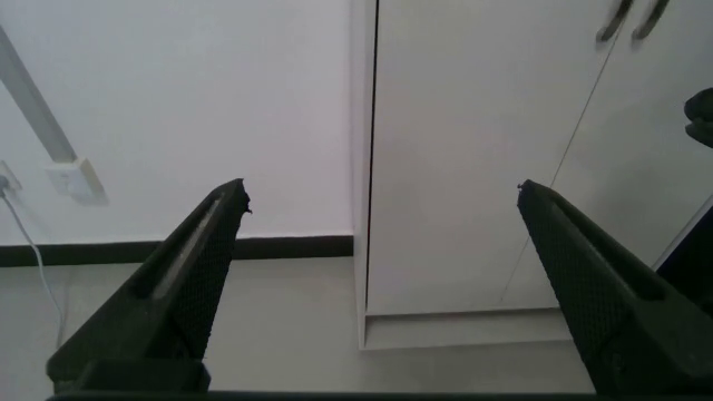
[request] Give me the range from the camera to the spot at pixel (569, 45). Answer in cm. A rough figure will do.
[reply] That's 30 centimetres.
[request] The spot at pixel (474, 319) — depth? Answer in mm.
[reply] 651 millimetres from the camera.
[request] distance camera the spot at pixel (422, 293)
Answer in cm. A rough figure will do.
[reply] Looks like 51 centimetres.
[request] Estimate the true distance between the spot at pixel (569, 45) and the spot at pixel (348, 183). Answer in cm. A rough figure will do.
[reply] Close to 41 centimetres.
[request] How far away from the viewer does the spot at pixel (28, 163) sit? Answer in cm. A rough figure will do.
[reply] Estimated at 58 centimetres.
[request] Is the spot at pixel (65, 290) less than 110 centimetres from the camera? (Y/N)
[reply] Y
